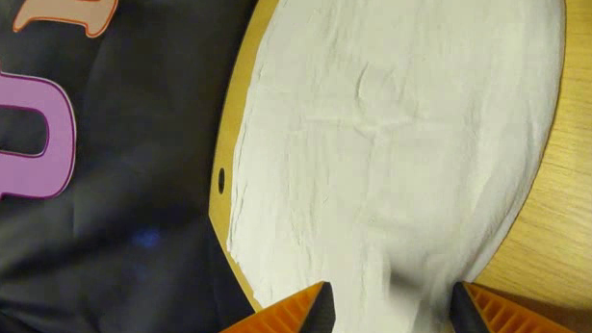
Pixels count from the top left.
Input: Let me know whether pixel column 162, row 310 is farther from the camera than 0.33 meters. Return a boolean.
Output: True
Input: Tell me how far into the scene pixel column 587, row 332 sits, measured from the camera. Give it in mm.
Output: 58 millimeters
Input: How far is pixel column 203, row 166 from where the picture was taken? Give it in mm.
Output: 692 millimeters
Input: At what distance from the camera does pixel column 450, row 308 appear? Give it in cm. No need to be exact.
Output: 11 centimeters
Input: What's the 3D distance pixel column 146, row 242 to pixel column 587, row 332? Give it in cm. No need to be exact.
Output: 74 centimeters
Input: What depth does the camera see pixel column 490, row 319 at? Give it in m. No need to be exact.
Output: 0.08 meters
